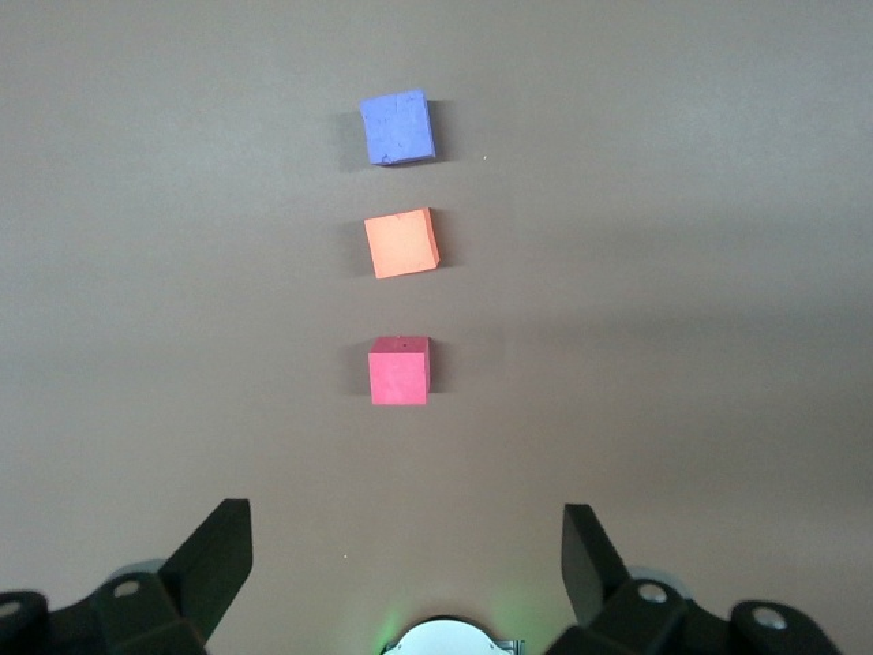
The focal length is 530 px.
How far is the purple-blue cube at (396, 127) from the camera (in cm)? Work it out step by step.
Real size ≈ 6.0 cm
Edge pixels: (391, 95), (403, 161)
Apparent size = √((403 - 391)² + (161 - 95)²) = 67 px
Depth = focal length × real size / apparent size = 530 × 6.0 / 67 = 47.5 cm
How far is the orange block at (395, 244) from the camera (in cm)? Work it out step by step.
Real size ≈ 6.4 cm
Edge pixels: (371, 250), (433, 237)
Apparent size = √((433 - 371)² + (250 - 237)²) = 63 px
Depth = focal length × real size / apparent size = 530 × 6.4 / 63 = 53.8 cm
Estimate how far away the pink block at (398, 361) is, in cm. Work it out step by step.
Real size ≈ 7.5 cm
Edge pixels: (398, 337), (398, 404)
Apparent size = 404 - 337 = 67 px
Depth = focal length × real size / apparent size = 530 × 7.5 / 67 = 59.3 cm
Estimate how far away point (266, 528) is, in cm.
69.1
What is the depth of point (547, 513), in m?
0.667
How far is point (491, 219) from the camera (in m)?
0.572
